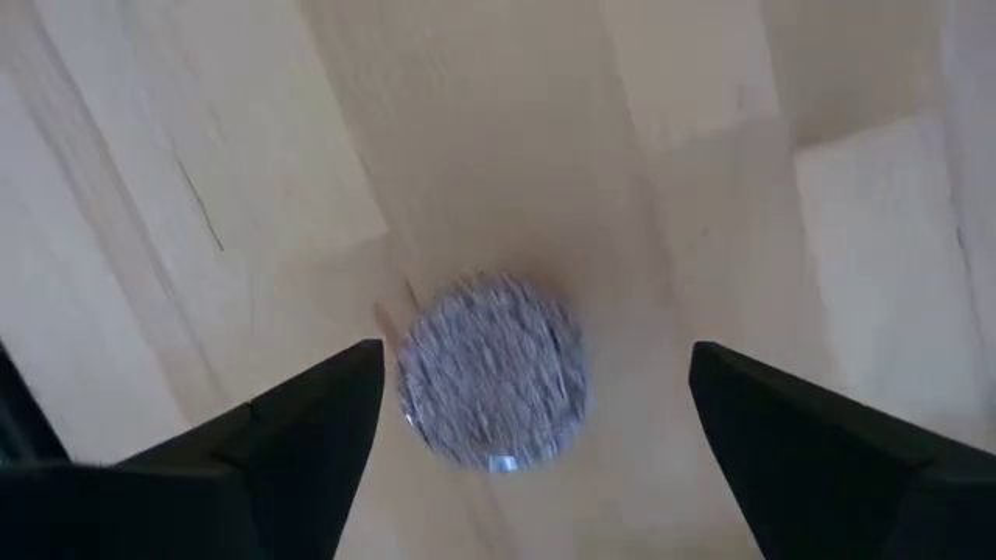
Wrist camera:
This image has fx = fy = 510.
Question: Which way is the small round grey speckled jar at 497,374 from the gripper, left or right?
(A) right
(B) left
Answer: (B)

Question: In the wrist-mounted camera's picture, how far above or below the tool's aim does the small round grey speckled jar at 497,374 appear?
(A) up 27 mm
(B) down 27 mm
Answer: (B)

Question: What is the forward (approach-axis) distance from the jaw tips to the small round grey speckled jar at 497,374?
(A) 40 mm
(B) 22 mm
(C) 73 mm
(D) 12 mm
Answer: (A)

